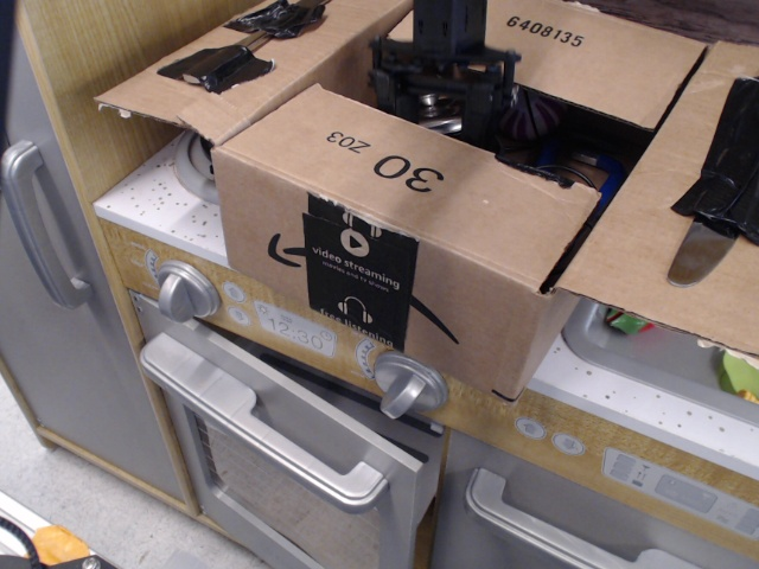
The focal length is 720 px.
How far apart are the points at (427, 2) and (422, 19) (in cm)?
1.0
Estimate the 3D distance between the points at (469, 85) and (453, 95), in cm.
1.3
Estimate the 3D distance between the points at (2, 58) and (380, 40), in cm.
33.2
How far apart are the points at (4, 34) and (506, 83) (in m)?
0.318
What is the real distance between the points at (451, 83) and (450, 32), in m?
0.032
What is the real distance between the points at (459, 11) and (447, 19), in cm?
0.8
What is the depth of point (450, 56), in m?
0.434
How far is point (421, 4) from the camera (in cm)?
42.9
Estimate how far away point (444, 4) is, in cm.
42.1
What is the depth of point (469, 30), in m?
0.441
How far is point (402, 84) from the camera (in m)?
0.467
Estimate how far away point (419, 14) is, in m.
0.433
